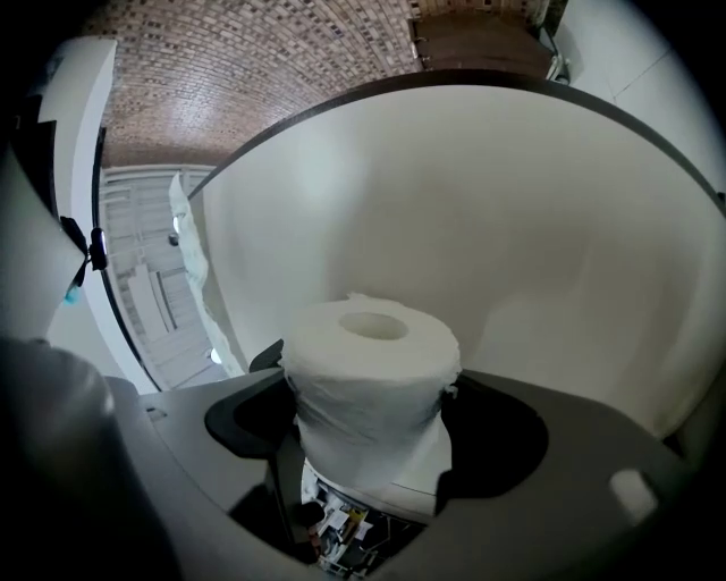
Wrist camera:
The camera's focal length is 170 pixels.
far object the white toilet paper roll located at 369,364 vs point 473,266 ... Point 473,266
point 471,269 depth from viewpoint ... 0.12 m
distance camera to point 407,212 ... 0.13 m
measured distance the white toilet paper roll located at 369,364 to point 377,149 ... 0.15 m
distance from point 349,400 to point 297,190 ... 0.19 m
